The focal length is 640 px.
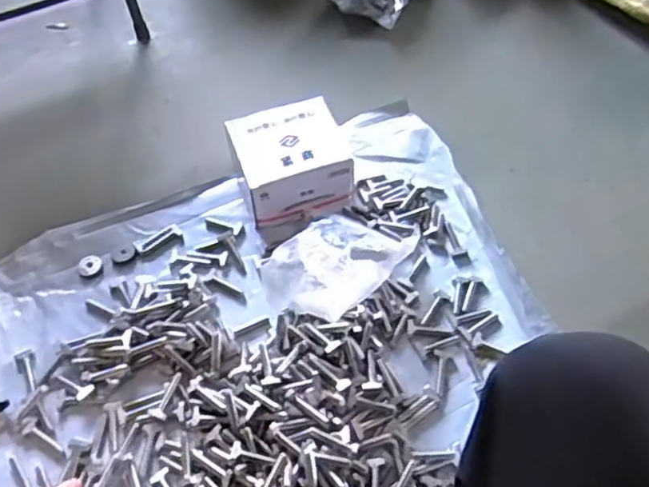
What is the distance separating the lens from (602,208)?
866 mm

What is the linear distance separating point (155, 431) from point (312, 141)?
40.1 centimetres

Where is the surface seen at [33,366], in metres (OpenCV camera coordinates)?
(-0.347, 0.146, 0.783)

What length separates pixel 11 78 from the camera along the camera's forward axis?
3.522 ft

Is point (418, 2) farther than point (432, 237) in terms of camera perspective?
Yes

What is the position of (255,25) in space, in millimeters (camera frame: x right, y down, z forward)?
(-133, -420, 1201)

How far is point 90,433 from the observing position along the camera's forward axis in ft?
2.398

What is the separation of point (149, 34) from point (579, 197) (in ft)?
2.550

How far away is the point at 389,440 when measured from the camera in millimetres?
703

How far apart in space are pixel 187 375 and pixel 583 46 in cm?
78.8

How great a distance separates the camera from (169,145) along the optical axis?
97.0cm

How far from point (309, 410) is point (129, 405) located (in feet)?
0.680

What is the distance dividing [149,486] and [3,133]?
24.76 inches

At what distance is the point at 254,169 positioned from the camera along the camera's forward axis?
829mm

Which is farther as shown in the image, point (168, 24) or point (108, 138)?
point (168, 24)

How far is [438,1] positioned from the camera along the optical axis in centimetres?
114.4

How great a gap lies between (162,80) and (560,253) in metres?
0.696

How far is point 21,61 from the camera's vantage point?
109.6 cm

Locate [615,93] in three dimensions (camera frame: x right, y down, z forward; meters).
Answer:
(0.451, -0.233, 0.972)

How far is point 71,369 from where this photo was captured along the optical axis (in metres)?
0.763

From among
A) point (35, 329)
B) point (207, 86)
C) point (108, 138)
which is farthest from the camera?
point (207, 86)

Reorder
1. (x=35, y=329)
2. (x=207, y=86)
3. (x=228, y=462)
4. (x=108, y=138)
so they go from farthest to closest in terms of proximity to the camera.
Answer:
(x=207, y=86), (x=108, y=138), (x=35, y=329), (x=228, y=462)

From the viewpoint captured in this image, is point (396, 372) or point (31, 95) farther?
point (31, 95)
